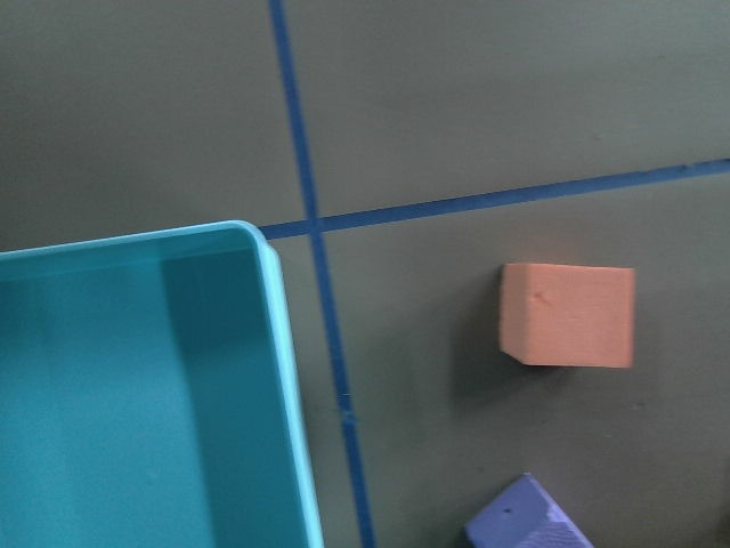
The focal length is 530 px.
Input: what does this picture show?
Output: it shows a teal bin and a couple of colored blocks on a grey surface with blue lines across it.
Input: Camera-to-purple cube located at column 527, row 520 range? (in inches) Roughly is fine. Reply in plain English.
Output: About 14 inches.
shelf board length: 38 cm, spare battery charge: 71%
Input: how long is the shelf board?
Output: the shelf board is 38 cm long.
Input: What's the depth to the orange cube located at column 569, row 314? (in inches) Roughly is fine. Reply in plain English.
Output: It's roughly 12 inches from the lens.
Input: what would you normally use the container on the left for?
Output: holding or storing things
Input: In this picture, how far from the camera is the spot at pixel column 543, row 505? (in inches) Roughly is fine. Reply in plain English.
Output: 14 inches or so.
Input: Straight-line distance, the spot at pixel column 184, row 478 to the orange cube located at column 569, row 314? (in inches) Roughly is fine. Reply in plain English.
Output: Roughly 11 inches.
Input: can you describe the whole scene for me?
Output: a teal bin with an empty-looking interior sits on the left of a grey surface marked with crossing blue lines. to the right there's an orange-pink cube, and a purple block is partly cut off at the bottom edge.
